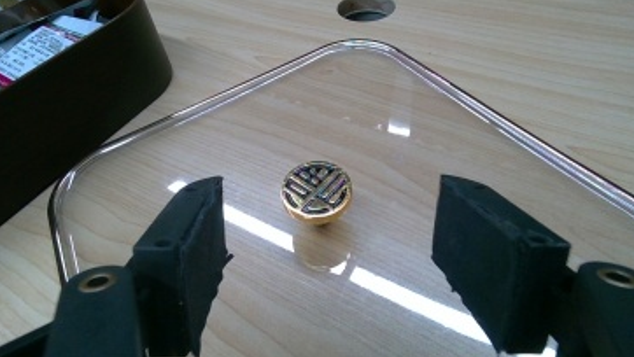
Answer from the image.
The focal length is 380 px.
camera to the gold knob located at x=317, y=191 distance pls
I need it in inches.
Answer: 6.9 inches
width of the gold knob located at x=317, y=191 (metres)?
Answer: 0.032 metres
